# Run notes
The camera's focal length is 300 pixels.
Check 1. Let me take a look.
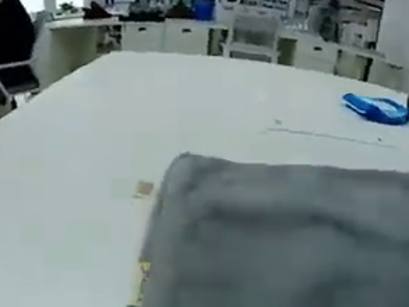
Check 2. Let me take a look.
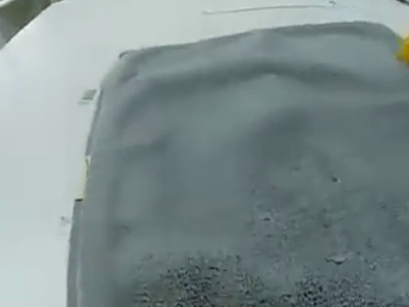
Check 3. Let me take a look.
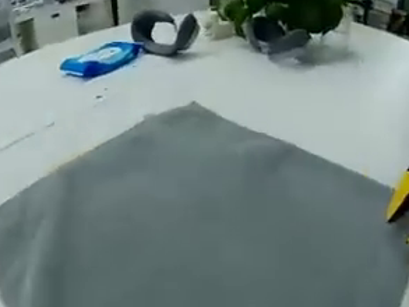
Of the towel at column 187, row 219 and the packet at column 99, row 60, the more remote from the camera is the packet.
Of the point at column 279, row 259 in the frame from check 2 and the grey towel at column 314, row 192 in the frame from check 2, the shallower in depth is the point at column 279, row 259 in the frame from check 2.
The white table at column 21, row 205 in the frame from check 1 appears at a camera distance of 25.5 cm.
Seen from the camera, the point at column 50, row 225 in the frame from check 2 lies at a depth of 16.7 cm.
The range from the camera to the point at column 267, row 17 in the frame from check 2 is 38.2 cm.
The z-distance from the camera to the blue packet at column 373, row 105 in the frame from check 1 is 57.4 cm.
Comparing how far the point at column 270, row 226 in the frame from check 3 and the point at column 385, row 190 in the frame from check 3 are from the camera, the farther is the point at column 385, row 190 in the frame from check 3.
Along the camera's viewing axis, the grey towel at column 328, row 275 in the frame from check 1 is 20.3 cm out.
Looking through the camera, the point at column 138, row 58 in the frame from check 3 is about 65.7 cm away.
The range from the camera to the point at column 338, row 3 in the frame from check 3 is 63.7 cm.
